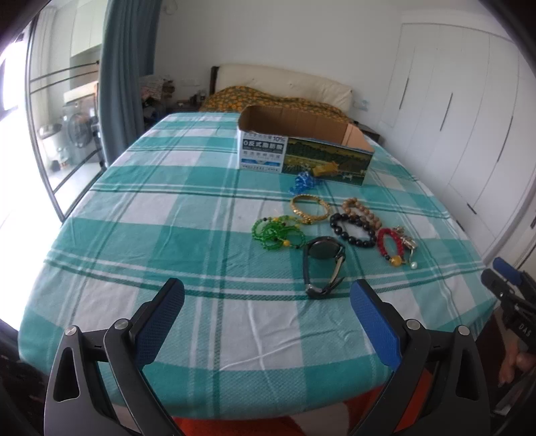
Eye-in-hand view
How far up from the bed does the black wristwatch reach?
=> 0.032 m
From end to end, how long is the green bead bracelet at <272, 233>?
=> 0.068 m
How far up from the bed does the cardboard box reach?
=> 0.082 m
